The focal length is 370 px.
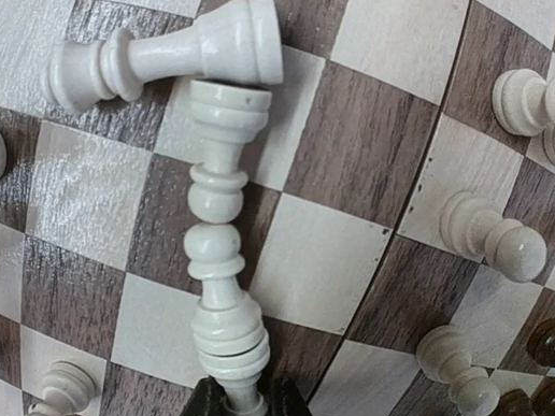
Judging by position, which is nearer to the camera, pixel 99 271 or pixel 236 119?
pixel 236 119

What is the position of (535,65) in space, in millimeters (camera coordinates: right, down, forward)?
(68, -37, 76)

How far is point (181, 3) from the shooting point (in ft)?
0.227

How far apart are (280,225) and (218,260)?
17 millimetres

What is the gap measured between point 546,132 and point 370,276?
0.061m

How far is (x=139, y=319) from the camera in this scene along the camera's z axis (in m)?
0.087

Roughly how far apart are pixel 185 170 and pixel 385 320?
2.47 inches

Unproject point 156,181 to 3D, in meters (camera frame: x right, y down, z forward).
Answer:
(-0.027, -0.006, 0.079)

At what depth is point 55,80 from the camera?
5.9 cm

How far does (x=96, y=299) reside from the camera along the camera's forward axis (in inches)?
3.37

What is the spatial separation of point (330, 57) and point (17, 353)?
0.401ft

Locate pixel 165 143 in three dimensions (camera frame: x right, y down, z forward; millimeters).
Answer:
(-24, -14, 77)

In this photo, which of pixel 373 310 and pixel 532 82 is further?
pixel 373 310

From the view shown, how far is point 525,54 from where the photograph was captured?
7.5 centimetres

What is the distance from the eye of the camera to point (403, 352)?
9.4 centimetres

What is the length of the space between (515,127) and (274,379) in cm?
8.6

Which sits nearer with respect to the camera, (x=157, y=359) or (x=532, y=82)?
(x=532, y=82)

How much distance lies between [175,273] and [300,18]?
0.065 metres

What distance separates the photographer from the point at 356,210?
8.3cm

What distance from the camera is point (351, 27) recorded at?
0.073 meters

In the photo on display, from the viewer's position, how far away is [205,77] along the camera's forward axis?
0.213ft
